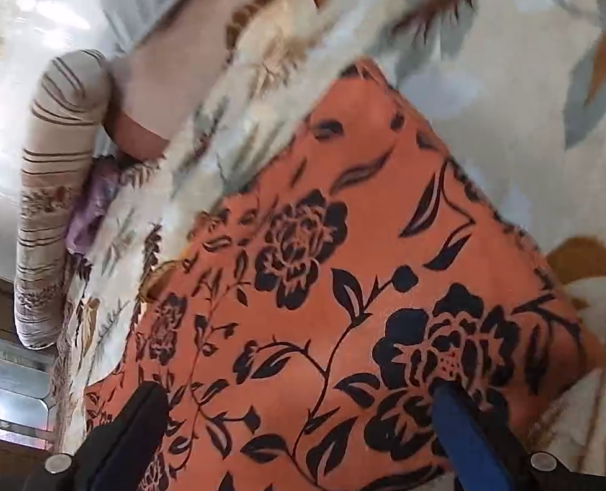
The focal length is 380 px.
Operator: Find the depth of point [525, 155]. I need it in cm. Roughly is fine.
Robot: Point [525, 155] sits about 16 cm away.
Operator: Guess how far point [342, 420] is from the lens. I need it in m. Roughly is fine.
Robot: Approximately 0.15 m.
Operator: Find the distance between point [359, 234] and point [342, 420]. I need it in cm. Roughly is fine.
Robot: Around 9 cm, point to point.
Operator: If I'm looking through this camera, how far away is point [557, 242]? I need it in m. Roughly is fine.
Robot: Roughly 0.13 m from the viewpoint.
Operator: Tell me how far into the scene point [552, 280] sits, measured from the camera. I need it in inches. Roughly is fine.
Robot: Its depth is about 4 in.
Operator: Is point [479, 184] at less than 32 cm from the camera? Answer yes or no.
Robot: Yes
